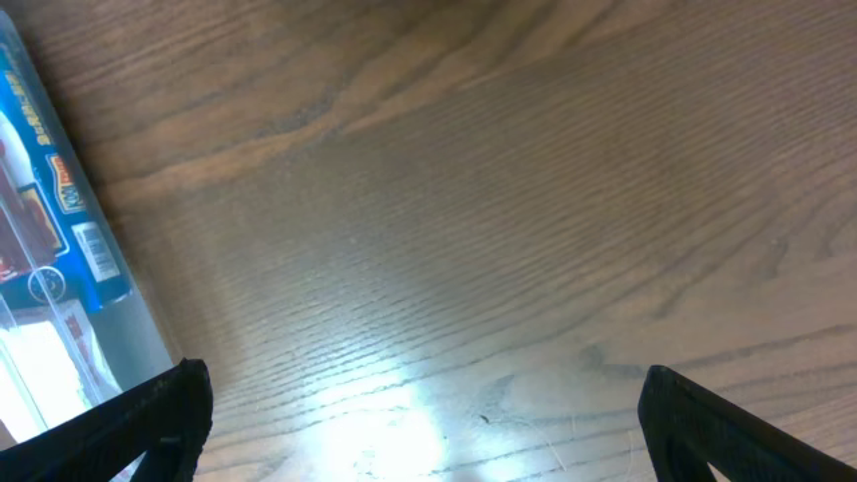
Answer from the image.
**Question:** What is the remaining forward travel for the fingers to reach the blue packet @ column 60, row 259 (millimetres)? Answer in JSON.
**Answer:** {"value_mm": 138}

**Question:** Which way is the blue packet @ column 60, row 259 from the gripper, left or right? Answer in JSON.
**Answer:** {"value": "left"}

